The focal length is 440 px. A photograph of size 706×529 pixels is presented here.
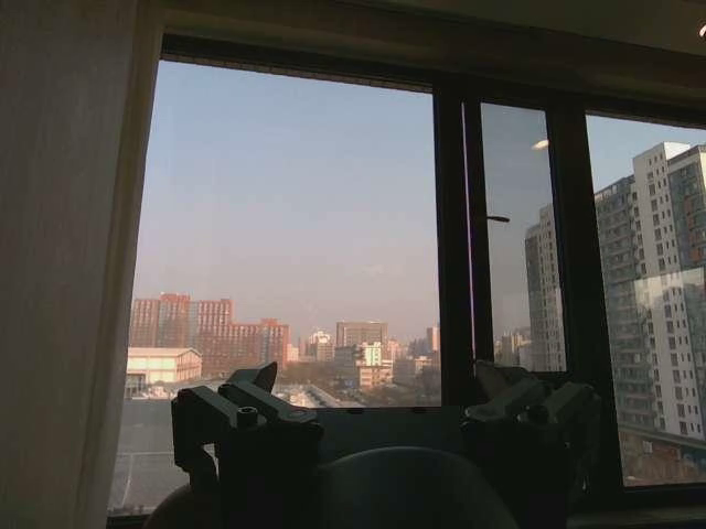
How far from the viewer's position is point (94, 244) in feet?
2.951

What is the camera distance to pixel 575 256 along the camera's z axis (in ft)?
4.596

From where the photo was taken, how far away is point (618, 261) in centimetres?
142.3

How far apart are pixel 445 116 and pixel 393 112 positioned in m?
0.171

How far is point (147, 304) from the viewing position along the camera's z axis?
44.35 inches

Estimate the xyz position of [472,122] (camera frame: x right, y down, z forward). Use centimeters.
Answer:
(37.9, -48.2, 141.3)

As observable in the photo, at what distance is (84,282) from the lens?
2.912 feet

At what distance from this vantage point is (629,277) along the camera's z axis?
1.421 metres

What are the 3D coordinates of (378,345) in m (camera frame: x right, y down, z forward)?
(0.066, 0.209, 1.237)

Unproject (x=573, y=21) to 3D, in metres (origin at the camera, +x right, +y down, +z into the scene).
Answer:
(0.676, -0.779, 1.348)

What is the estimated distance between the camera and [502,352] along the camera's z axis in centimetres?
131.1

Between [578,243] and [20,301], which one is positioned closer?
[20,301]

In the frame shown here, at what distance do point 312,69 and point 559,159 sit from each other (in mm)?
856

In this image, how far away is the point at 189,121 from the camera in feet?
4.058

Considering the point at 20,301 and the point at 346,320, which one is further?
the point at 346,320

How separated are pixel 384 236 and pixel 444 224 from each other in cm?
19.1

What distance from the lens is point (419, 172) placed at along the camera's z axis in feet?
4.440

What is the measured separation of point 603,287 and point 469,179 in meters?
0.556

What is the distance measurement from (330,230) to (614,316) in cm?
94.5

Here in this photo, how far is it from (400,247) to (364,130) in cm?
38.0
